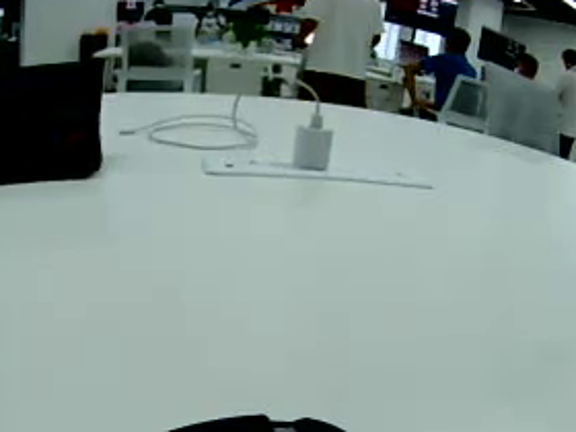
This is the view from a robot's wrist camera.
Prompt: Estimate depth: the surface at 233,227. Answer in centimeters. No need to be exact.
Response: It's roughly 36 centimeters from the lens.

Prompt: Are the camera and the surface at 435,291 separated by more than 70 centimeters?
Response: no

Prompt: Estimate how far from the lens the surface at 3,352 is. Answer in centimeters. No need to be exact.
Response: The surface at 3,352 sits about 19 centimeters away.

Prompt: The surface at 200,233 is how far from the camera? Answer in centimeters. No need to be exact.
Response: Roughly 34 centimeters.

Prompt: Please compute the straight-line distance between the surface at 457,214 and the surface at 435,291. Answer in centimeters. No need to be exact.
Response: They're about 20 centimeters apart.

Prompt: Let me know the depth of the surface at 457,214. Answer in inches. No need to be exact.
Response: Around 19 inches.

